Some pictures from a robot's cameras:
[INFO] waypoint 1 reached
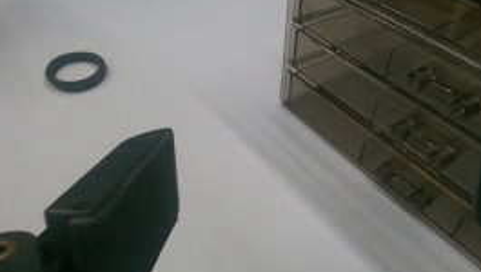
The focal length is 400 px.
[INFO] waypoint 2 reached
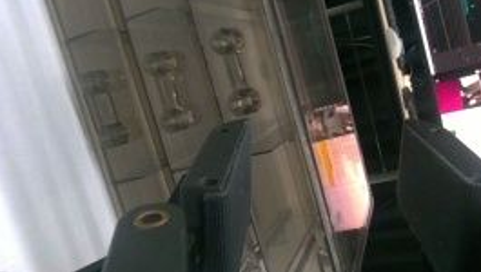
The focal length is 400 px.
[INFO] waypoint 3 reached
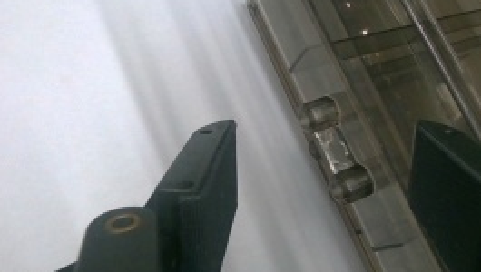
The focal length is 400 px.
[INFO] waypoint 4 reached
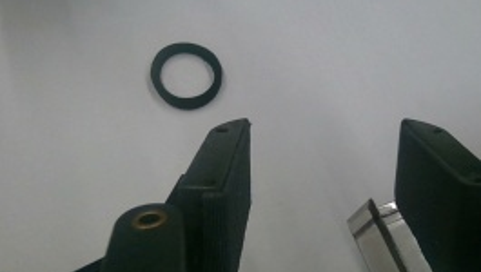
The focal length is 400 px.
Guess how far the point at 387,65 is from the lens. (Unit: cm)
28.3 cm

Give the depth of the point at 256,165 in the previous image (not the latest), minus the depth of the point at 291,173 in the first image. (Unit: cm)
-4.2 cm

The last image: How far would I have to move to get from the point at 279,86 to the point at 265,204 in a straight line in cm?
8.2 cm

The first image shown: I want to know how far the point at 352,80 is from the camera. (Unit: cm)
23.1 cm

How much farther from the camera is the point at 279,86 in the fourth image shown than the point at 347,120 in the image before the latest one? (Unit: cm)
8.5 cm

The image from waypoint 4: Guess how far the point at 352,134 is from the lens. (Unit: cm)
25.2 cm

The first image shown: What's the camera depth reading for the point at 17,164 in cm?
26.3 cm

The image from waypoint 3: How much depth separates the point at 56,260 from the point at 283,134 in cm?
4.8 cm

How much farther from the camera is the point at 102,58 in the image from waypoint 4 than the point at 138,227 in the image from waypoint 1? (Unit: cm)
18.2 cm

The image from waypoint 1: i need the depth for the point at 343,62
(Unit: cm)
23.0 cm

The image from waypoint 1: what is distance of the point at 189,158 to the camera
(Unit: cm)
26.5 cm

